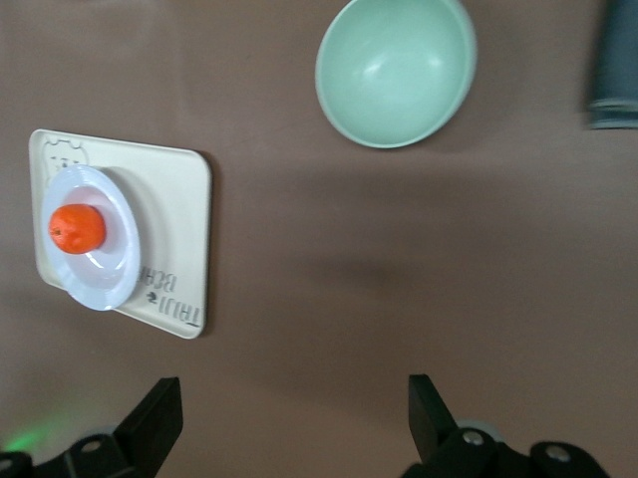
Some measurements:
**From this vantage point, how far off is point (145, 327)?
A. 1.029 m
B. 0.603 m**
B

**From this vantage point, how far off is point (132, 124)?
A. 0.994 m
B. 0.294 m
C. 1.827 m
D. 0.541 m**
D

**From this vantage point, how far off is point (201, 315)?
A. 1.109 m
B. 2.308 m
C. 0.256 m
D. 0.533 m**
D

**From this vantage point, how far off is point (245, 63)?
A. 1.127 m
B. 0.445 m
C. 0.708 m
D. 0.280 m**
B

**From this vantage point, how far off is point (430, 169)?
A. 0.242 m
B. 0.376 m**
B

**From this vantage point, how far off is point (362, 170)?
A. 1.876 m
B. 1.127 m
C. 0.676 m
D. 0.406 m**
D

